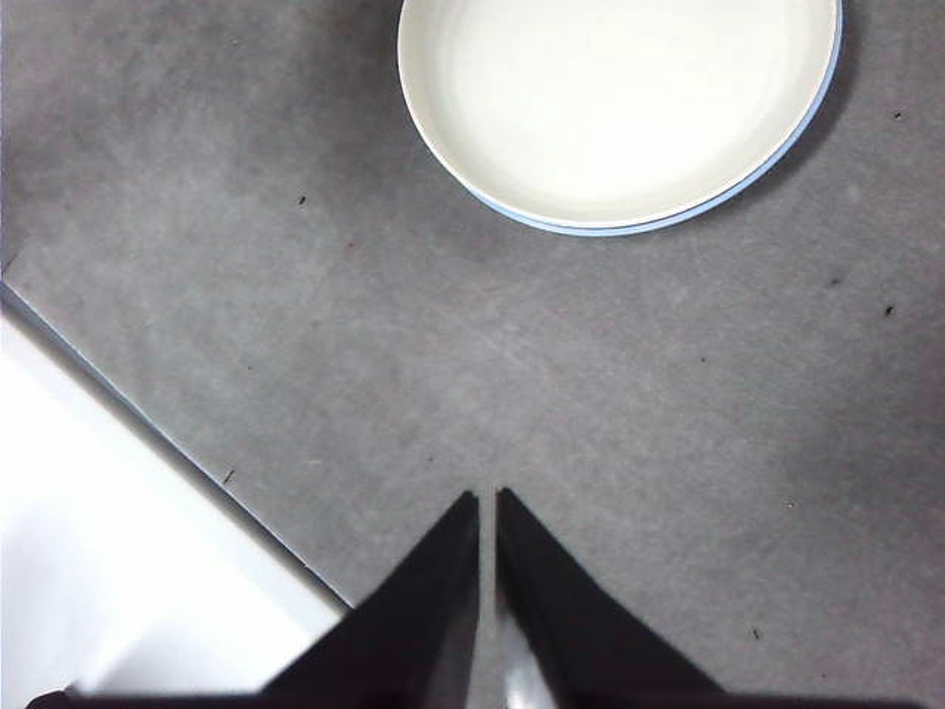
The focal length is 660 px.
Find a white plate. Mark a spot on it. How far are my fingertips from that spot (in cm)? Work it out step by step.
Where the fingertips would meet: at (489, 512), depth ≈ 12.3 cm
White plate: at (620, 104), depth ≈ 33.3 cm
Forward = object depth − fingertip depth = 33.3 − 12.3 = 21.0 cm
Right of the fingertips ≈ 6.7 cm
Down from the fingertips ≈ -15.4 cm
Distance = √(forward² + right² + down²) = √(21.0² + 6.7² + (-15.4)²) = 26.9 cm
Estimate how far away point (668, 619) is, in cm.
28.7
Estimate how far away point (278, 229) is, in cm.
38.0
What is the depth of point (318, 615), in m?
0.33
